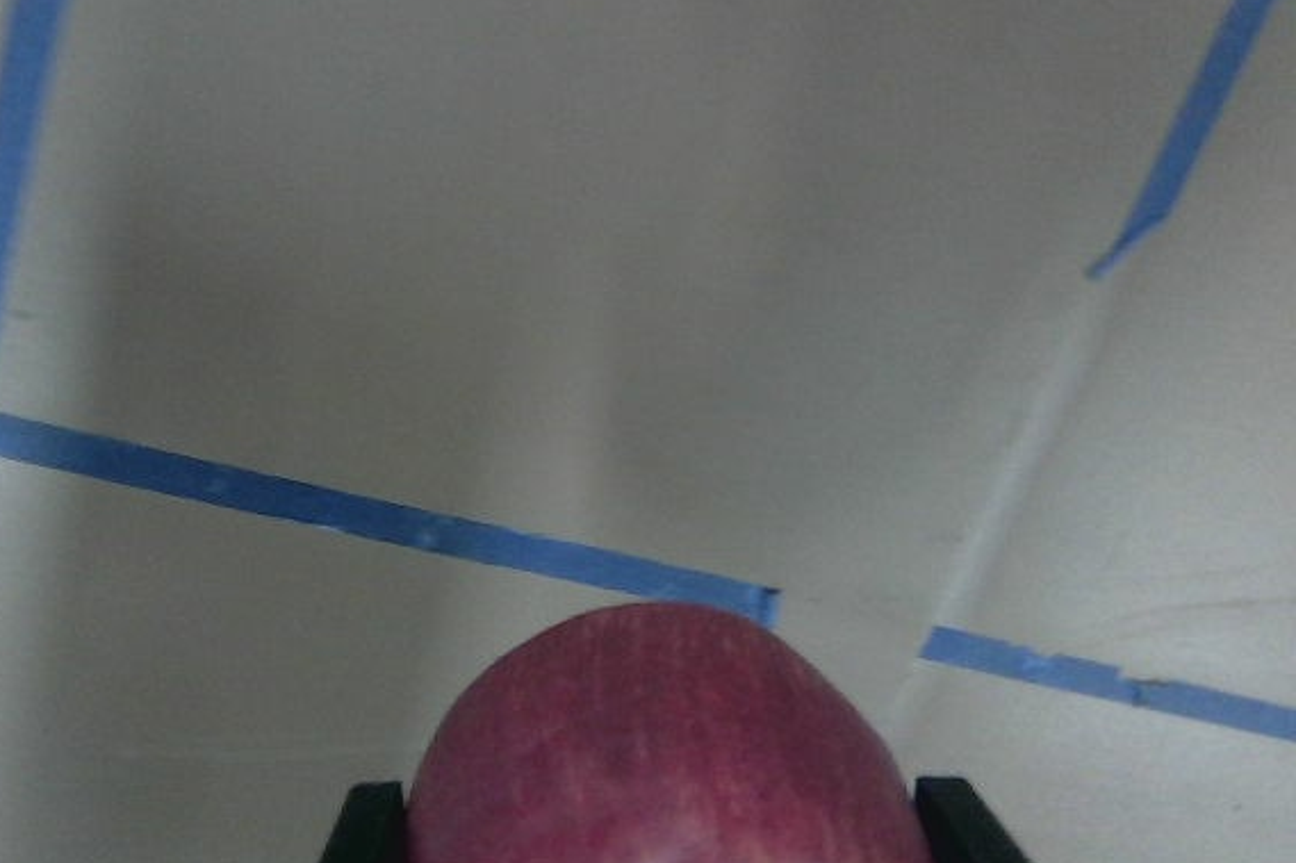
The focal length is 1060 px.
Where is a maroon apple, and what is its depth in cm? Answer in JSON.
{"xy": [650, 800], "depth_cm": 11.5}
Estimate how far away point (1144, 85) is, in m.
0.236
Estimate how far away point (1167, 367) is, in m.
0.259
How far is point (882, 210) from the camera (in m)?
0.237
